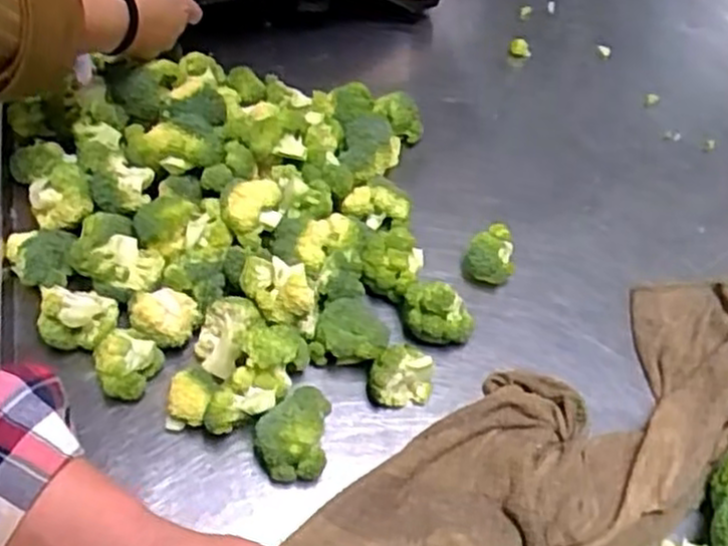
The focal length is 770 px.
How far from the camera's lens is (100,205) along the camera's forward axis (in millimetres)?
611

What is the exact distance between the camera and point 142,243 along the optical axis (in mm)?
616

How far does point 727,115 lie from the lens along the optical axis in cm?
82.5

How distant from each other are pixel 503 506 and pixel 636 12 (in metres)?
0.657

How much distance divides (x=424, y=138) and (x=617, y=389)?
0.304 m

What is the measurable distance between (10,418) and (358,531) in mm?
249

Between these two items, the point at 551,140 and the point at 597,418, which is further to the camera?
the point at 551,140

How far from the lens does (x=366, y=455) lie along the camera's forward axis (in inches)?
22.12

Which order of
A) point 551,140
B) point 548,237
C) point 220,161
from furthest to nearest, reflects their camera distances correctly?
1. point 551,140
2. point 548,237
3. point 220,161

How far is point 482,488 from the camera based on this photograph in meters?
0.547

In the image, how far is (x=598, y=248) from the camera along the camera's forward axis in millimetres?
694

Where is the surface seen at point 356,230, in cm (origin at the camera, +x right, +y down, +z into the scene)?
(-0.6, -3.5, 63.5)

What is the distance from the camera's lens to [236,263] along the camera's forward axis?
0.596 m

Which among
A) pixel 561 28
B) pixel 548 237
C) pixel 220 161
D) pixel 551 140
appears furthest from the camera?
pixel 561 28

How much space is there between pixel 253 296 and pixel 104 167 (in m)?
0.167

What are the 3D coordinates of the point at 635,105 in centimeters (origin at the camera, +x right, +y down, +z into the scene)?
(28.4, -17.5, 81.2)

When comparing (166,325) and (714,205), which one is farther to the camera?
(714,205)

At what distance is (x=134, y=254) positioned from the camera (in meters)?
0.606

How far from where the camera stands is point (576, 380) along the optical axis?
2.020ft

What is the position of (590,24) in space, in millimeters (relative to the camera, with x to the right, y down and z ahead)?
(263, -289, 899)

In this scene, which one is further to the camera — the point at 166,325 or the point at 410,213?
the point at 410,213

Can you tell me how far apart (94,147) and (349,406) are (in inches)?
12.52

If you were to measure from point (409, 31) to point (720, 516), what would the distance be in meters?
0.578
